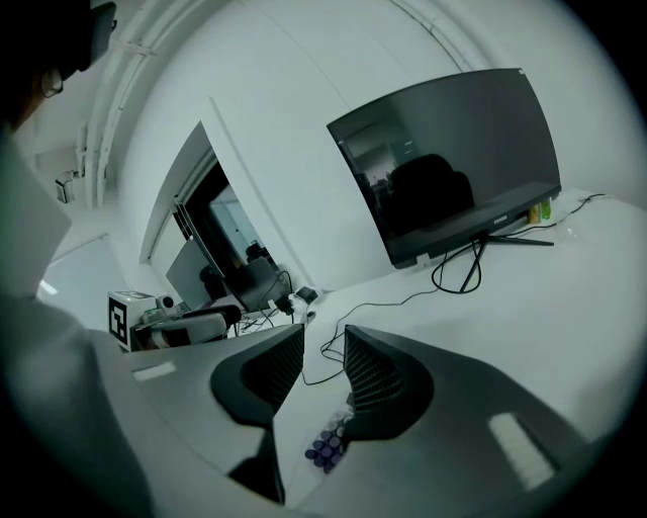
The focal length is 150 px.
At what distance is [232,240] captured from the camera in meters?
1.02

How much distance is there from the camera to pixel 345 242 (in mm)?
586

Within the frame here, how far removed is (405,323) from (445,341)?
9.8 cm

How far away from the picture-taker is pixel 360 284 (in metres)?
0.55

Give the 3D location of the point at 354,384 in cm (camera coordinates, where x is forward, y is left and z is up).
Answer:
(7.9, -1.9, -8.3)

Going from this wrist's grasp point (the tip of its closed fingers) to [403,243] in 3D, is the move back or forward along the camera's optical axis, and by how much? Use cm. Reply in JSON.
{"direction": "forward", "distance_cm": 23.2}

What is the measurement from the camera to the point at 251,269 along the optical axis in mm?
618

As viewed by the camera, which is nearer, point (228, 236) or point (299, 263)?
point (299, 263)

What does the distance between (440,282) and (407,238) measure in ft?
0.53

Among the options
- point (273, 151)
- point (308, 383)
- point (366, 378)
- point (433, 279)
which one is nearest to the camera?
point (366, 378)

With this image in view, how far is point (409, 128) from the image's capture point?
0.24 metres

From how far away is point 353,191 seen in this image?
1.698 ft

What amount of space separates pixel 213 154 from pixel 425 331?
50.40 inches

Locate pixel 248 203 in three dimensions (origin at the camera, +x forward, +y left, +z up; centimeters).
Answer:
(60.1, 32.6, 21.7)

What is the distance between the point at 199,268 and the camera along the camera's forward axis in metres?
1.24

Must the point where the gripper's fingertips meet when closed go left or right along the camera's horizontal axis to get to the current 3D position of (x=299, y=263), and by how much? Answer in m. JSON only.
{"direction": "left", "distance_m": 0.101}

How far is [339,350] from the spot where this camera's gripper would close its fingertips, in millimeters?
296

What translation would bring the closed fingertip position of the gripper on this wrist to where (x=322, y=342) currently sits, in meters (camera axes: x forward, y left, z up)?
(0.277, -0.004, -0.188)

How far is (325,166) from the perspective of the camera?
1.655 ft

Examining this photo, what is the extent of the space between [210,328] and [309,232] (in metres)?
0.50

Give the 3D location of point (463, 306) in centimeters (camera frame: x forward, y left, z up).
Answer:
(25.6, -30.4, -11.3)

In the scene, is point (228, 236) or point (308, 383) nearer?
point (308, 383)

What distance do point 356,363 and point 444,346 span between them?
0.865ft

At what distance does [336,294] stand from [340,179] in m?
0.43

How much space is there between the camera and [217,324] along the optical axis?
0.15m

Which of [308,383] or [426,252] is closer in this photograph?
[308,383]

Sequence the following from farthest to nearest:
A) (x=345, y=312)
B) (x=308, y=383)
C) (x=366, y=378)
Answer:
(x=345, y=312)
(x=308, y=383)
(x=366, y=378)
